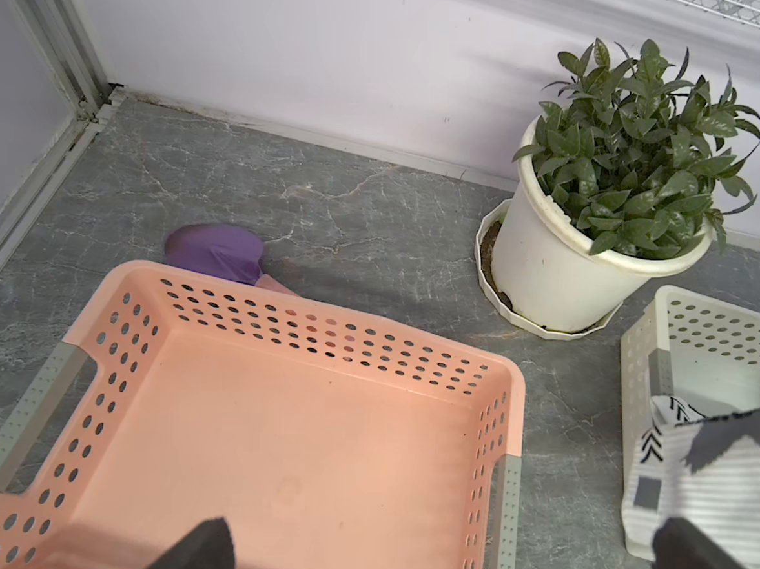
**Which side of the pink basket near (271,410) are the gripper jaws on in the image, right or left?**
right

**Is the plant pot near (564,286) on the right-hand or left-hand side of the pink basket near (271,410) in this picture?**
right

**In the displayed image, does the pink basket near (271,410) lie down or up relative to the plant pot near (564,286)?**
down

